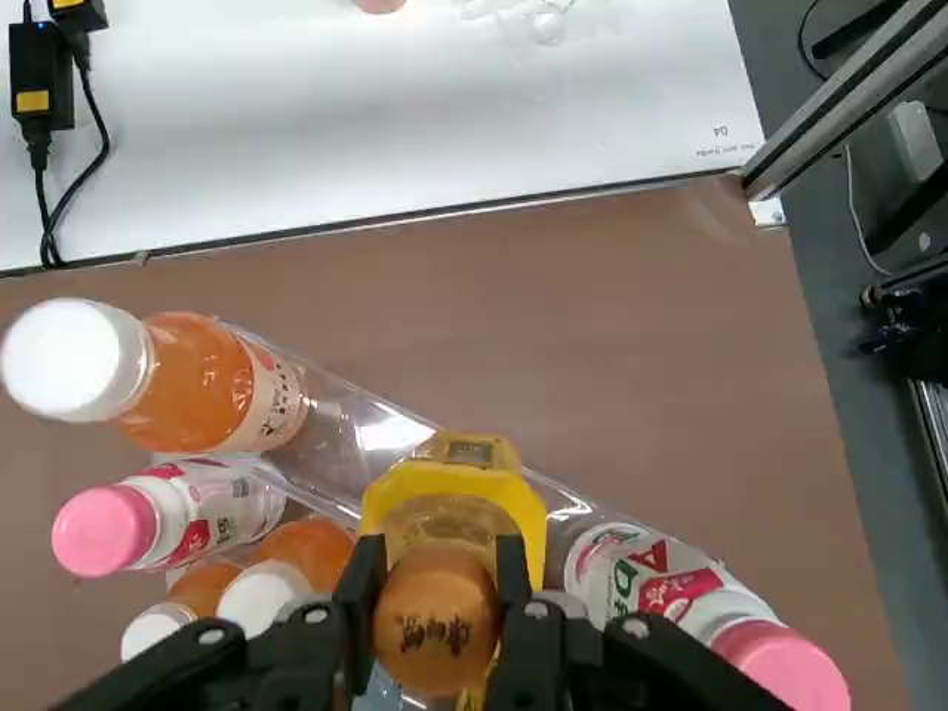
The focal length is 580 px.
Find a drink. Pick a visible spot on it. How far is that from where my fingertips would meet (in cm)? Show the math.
Where the fingertips would meet: pixel (444, 559), depth ~ 15.6 cm
Drink: pixel (185, 510), depth ~ 30.1 cm
Forward = object depth - fingertip depth = 30.1 - 15.6 = 14.5 cm
Right of the fingertips ~ -14.5 cm
Down from the fingertips ~ 2.6 cm
Distance = sqrt(forward**2 + right**2 + down**2) = sqrt(14.5**2 + (-14.5)**2 + 2.6**2) = 20.7 cm
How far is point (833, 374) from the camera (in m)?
1.362
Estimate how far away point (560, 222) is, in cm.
60.8
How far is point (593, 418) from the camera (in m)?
0.574
